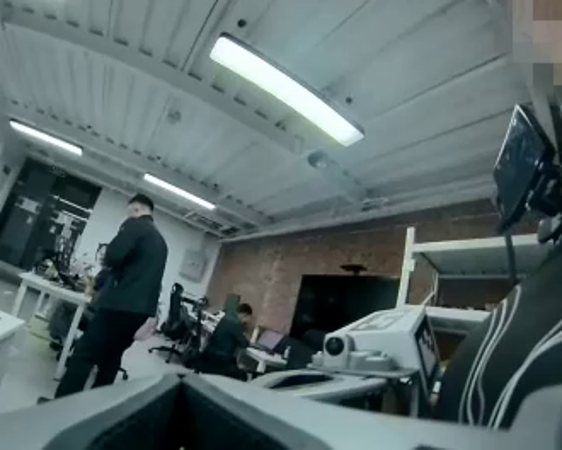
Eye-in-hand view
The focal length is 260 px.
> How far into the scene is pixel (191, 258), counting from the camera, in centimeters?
From the lens, pixel (191, 258) is about 389.9 centimeters away.
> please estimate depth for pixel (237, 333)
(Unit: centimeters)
The depth of pixel (237, 333) is 242.5 centimeters.
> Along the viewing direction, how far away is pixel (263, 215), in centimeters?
From where the picture was taken, pixel (263, 215) is about 410.4 centimeters away.
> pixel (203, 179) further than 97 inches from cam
Yep.
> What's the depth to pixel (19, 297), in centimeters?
The range from the camera to pixel (19, 297) is 104.7 centimeters.
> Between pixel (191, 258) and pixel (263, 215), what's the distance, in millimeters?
A straight line from pixel (191, 258) to pixel (263, 215) would be 1330 millimeters long.
